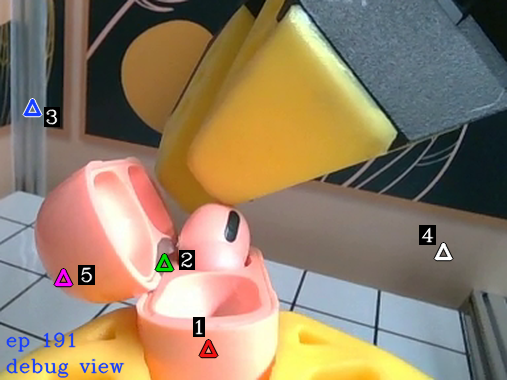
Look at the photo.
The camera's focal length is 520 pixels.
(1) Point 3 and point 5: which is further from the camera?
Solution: point 3
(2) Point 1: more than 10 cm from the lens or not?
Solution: no
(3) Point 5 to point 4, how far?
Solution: 75.9 cm
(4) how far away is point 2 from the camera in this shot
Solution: 9.2 cm
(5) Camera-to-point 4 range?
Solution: 77.4 cm
